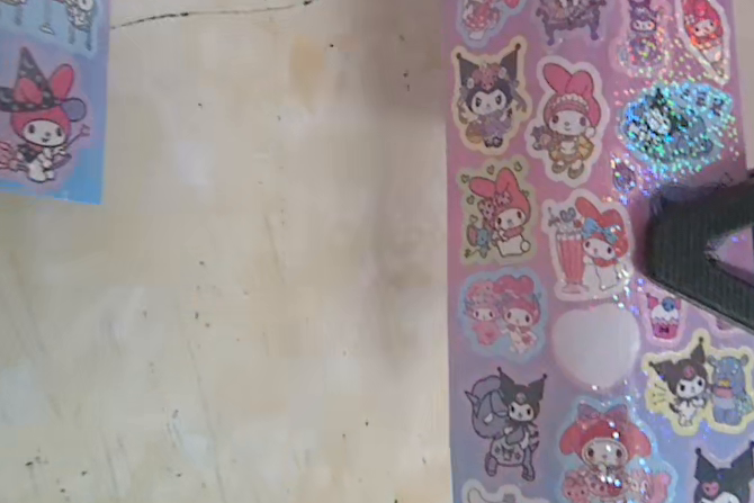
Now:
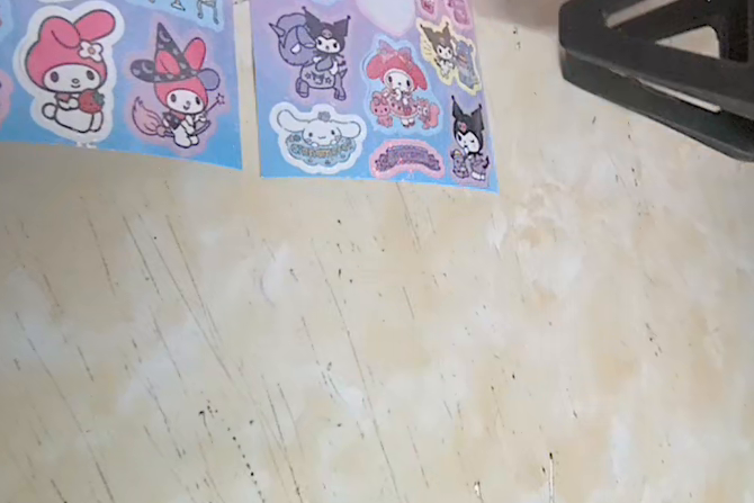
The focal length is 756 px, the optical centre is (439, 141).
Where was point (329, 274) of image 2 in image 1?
[185, 317]
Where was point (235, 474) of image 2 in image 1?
out of view
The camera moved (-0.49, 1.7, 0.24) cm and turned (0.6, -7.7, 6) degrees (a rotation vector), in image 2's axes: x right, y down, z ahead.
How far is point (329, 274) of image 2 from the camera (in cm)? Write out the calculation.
In image 1: (185, 317)
Lens distortion: small, but non-square pixels can throw off triangulation
Depth by eye ≈ 19.7 cm
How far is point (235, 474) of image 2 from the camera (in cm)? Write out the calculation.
In image 1: out of view, so can't triangulate
Depth by eye ≈ 16.6 cm
